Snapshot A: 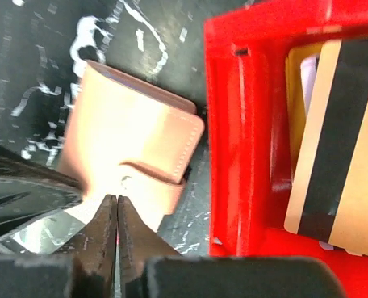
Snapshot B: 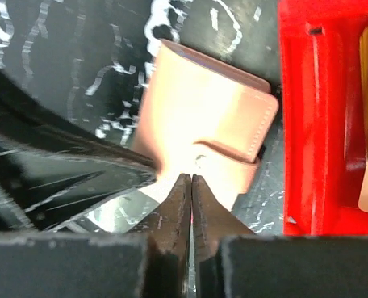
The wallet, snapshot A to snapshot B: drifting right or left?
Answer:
right
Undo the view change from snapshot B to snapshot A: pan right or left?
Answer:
left
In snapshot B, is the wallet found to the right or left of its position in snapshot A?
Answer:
right
